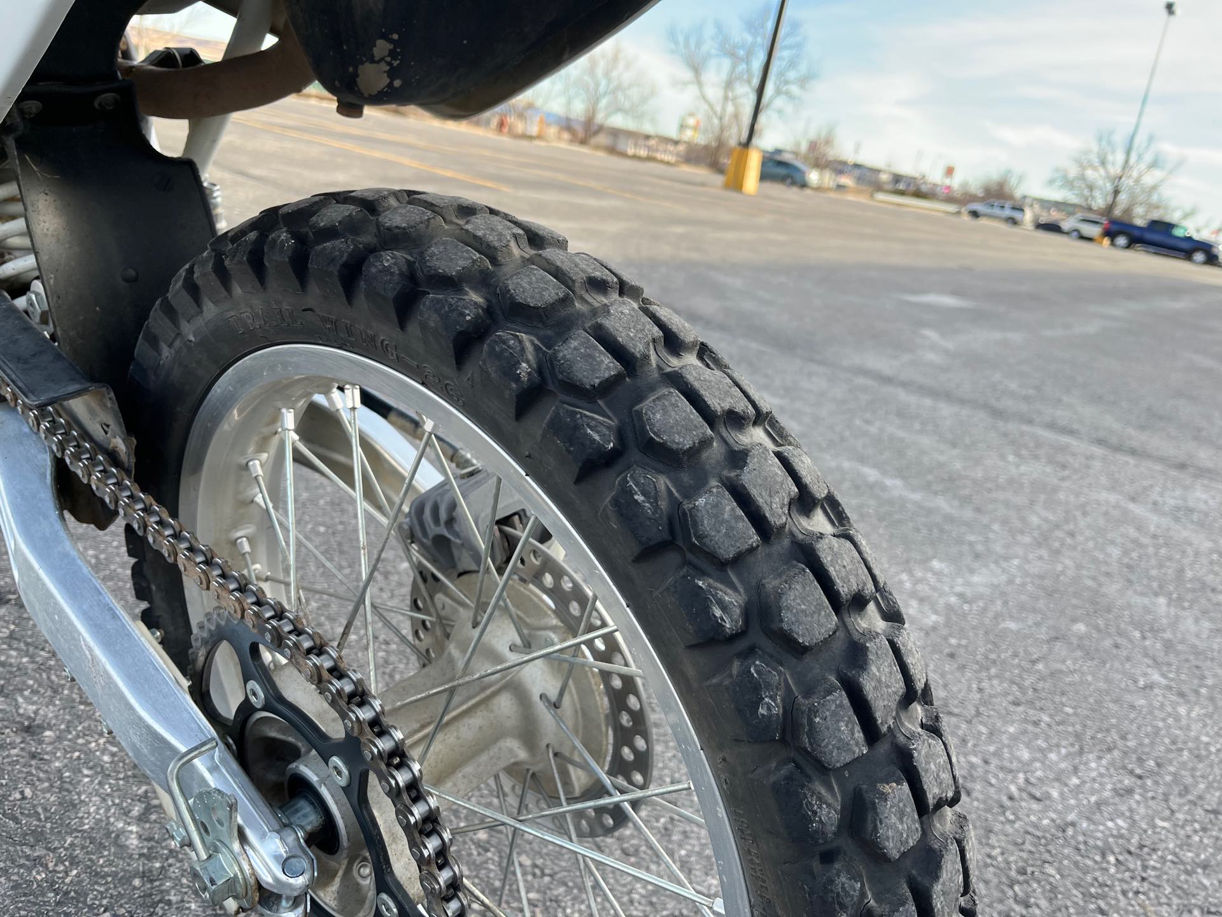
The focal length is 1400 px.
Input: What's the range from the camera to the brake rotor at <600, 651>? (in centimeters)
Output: Around 79.4 cm.
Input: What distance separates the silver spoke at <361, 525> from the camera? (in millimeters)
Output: Somewhere near 777 mm.
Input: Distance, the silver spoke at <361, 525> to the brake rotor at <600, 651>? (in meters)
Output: Looks like 0.152 m.
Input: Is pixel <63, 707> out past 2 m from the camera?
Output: no
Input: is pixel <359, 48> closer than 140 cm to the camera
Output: yes
